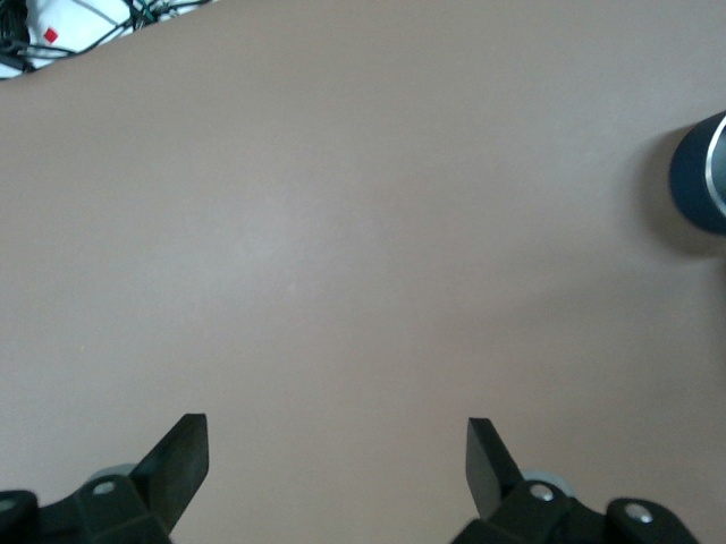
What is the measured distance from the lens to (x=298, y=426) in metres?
0.650

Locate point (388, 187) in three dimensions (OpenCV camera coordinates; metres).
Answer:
(0.031, -0.124, 0.612)

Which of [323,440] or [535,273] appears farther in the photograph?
[323,440]

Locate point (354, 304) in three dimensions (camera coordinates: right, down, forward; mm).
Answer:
(-17, 39, 629)

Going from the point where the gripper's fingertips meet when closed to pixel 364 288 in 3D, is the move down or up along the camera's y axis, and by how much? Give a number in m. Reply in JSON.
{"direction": "up", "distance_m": 0.046}

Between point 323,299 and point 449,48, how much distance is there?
386 mm

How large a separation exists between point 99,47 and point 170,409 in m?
0.553

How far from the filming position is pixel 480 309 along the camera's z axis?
0.609 m

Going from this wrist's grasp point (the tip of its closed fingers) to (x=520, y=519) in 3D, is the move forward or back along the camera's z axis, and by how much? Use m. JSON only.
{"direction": "back", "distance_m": 0.067}

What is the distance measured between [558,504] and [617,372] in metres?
0.582

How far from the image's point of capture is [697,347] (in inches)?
22.89

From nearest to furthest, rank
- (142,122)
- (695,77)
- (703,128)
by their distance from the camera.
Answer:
(703,128), (695,77), (142,122)

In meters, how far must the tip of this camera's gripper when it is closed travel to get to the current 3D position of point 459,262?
0.473

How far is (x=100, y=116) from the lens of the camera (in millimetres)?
651

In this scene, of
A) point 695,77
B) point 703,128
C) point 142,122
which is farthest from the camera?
point 142,122

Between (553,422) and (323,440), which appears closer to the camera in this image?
(553,422)

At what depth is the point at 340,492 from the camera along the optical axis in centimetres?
65.0

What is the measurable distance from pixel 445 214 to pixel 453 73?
0.191 meters

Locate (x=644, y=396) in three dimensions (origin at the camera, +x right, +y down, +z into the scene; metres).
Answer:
(0.379, 0.162, 0.593)

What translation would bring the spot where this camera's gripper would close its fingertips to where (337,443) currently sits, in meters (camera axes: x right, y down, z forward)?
(-0.032, 0.183, 0.481)

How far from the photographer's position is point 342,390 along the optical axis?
0.639m

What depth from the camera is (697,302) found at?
1.896 ft

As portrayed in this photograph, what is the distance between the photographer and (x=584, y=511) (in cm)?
10.7

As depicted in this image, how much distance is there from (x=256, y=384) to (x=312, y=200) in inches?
11.20

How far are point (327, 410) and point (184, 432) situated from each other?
531mm

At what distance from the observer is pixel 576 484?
0.611m

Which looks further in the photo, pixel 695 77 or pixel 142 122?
pixel 142 122
